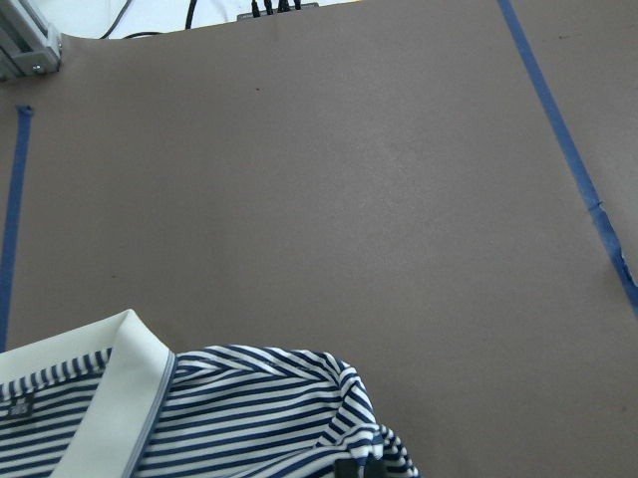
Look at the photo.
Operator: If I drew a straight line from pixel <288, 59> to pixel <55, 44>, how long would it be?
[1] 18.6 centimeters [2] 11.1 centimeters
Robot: 1
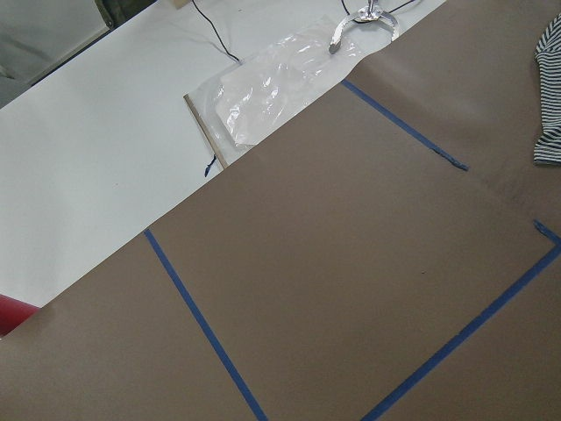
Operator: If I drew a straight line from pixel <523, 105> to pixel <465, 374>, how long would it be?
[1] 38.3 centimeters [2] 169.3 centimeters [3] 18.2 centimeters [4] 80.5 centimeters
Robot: 1
